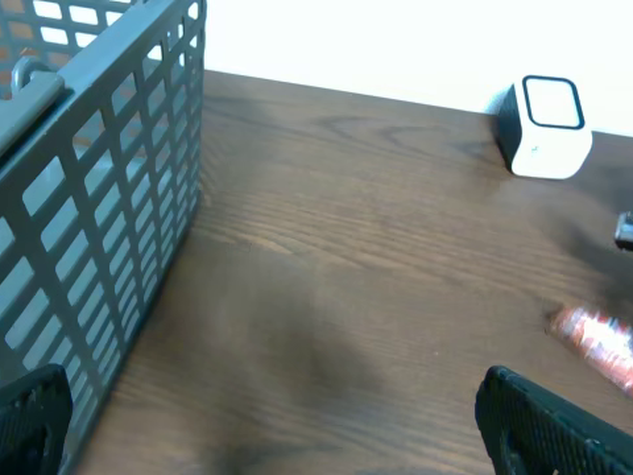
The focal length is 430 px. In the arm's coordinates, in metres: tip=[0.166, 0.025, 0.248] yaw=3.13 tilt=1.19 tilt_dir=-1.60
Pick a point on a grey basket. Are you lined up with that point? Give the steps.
Grey basket: pixel (11, 246)
Spot straight below the gripper: below the image
Error right in the image ≈ -0.093 m
Error up in the image ≈ 0.063 m
Image right, in the arm's axes = (cos(yaw), sin(yaw)) = (cos(3.13), sin(3.13)) = (-1.000, 0.012)
Image up, in the arm's axes = (-sin(yaw), cos(yaw)) = (-0.012, -1.000)
Move = error right · image right + error up · image up = -0.093 · (-1.000, 0.012) + 0.063 · (-0.012, -1.000) = (0.092, -0.064) m
Target = tip + move = (0.166, 0.025) + (0.092, -0.064) = (0.258, -0.039) m
Distance to move = √(0.092² + (-0.064)²) = 0.112 m
Lined up (within 0.02 m)? 0.112 ≥ 0.02, so no
